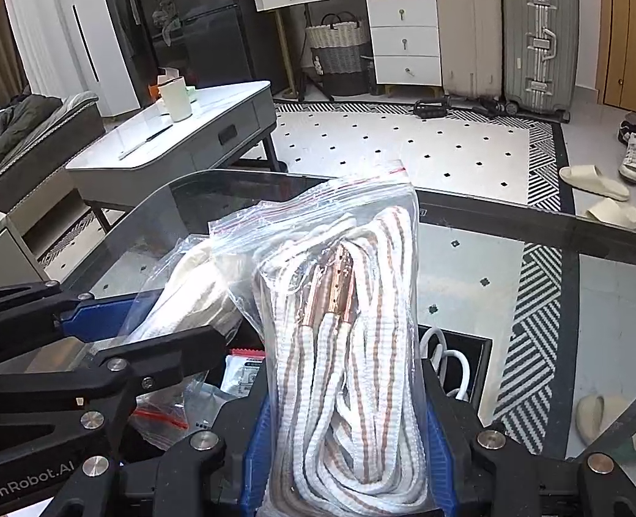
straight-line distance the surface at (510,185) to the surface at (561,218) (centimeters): 86.6
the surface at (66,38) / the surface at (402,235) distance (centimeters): 375.9
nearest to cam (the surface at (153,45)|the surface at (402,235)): surface at (402,235)
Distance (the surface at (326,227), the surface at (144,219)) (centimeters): 42.9
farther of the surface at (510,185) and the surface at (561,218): surface at (510,185)
